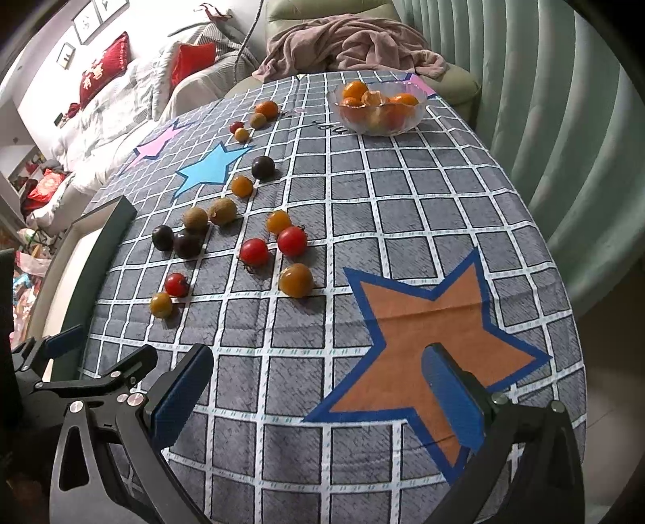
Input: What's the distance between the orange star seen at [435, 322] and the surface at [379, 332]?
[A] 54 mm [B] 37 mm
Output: [B]
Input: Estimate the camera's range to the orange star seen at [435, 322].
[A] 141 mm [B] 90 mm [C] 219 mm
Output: [A]
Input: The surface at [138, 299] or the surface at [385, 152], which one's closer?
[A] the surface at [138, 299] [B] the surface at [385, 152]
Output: [A]
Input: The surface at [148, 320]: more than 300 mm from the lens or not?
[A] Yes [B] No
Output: [B]
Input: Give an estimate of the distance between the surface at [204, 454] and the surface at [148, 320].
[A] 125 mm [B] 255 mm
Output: [A]
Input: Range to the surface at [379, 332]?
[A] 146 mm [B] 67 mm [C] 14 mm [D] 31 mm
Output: [A]
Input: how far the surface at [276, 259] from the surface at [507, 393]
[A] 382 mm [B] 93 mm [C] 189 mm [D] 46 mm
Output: [C]
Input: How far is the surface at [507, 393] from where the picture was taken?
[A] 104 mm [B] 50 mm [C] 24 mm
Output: [A]
